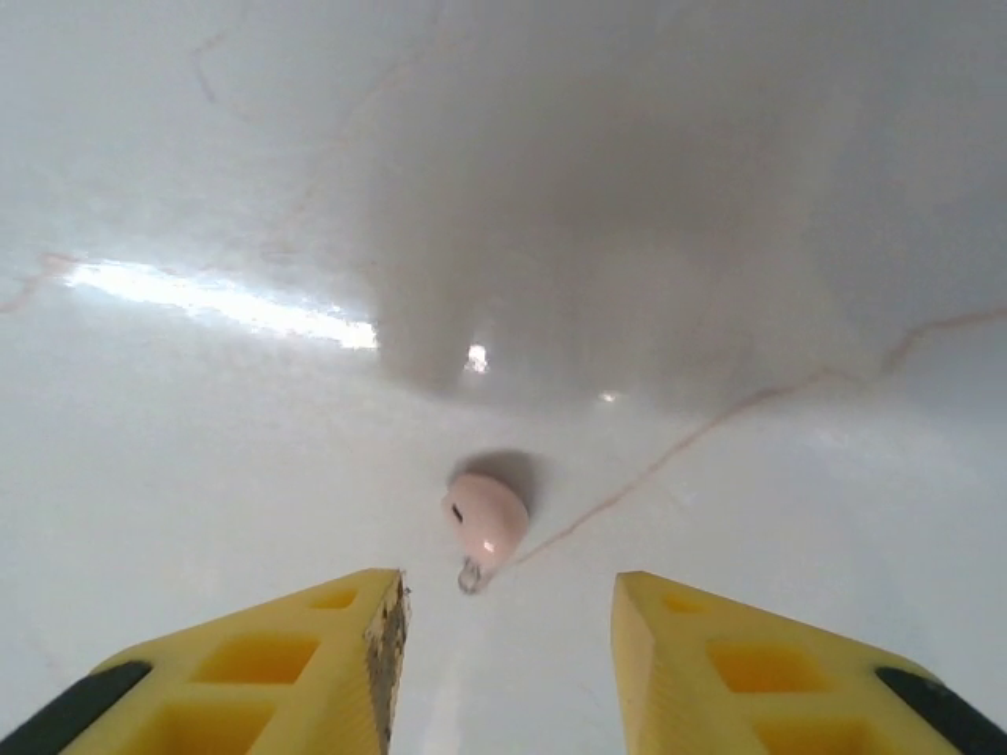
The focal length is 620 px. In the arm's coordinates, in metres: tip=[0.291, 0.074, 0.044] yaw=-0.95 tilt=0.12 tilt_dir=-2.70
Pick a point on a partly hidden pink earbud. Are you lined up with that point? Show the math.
Partly hidden pink earbud: pixel (488, 515)
Spot straight below the gripper: (512, 465)
Error right in the picture ≈ -0.004 m
Error up in the picture ≈ -0.008 m
Picture right, in the arm's axes = (cos(yaw), sin(yaw)) = (cos(-0.95), sin(-0.95)) = (0.582, -0.813)
Picture up, in the arm's axes = (-sin(yaw), cos(yaw)) = (0.813, 0.582)
Move = error right · picture right + error up · picture up = -0.004 · (0.582, -0.813) + (-0.008) · (0.813, 0.582) = (-0.009, -0.001) m
Target = tip + move = (0.291, 0.074) + (-0.009, -0.001) = (0.282, 0.073) m
Length of the move = √((-0.009)² + (-0.001)²) = 0.009 m
Lined up (within 0.02 m)? 0.009 < 0.02, so yes
